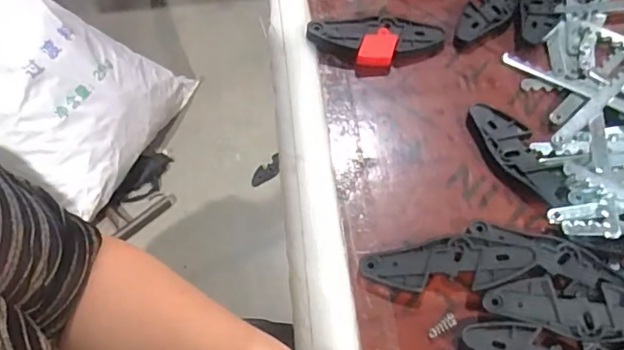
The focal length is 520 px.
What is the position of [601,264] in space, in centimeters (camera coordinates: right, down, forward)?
(21.5, 6.7, 38.0)

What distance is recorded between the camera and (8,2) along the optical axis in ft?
3.363

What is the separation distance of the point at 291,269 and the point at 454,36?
0.272 meters

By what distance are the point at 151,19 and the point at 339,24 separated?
1.156m

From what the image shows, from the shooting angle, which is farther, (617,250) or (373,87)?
(373,87)

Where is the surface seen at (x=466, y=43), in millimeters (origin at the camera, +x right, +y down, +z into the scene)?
(144, -122, 496)

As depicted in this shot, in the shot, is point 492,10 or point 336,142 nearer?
point 336,142

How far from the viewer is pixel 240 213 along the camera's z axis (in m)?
1.173

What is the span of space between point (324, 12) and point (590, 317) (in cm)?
35.8

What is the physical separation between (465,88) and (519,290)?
0.647ft

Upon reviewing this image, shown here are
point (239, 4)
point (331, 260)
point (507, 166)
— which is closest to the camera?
point (331, 260)

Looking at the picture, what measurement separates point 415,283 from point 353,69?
0.207 m

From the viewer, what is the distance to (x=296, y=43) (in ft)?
1.609

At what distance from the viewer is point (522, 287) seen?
36.2cm

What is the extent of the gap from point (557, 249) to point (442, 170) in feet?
0.351

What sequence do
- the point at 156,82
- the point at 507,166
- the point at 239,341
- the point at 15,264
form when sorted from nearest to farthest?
the point at 15,264, the point at 239,341, the point at 507,166, the point at 156,82

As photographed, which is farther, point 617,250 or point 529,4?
point 529,4

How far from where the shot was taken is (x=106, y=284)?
1.078 ft

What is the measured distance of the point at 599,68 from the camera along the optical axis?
1.570 feet

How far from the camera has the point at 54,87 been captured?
1052mm

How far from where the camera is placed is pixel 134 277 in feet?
1.105

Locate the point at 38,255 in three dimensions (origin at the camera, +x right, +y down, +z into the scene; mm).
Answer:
(-147, 44, 282)

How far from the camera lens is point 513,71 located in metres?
0.484
